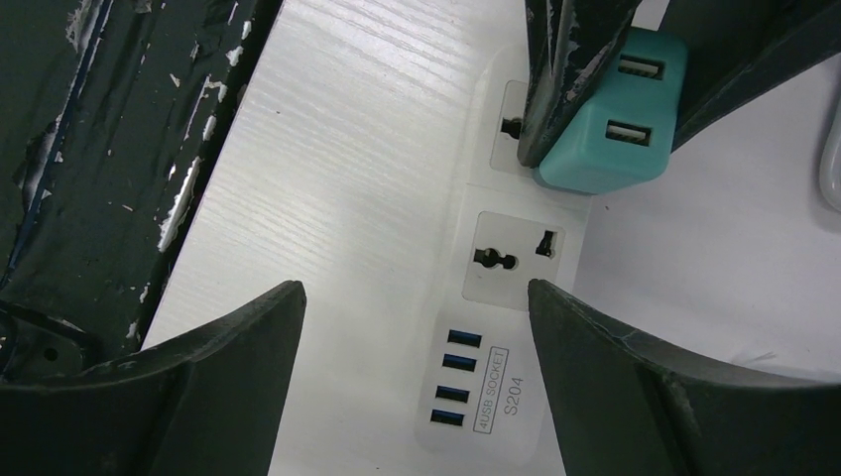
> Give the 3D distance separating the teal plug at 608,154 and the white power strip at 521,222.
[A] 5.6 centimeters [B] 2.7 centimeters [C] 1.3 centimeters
A
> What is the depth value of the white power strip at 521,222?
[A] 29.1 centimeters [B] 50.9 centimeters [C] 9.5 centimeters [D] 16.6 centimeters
D
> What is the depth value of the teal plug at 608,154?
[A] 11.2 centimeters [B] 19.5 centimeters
A
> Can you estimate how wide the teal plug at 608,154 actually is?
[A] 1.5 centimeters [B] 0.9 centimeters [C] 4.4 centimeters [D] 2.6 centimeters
D
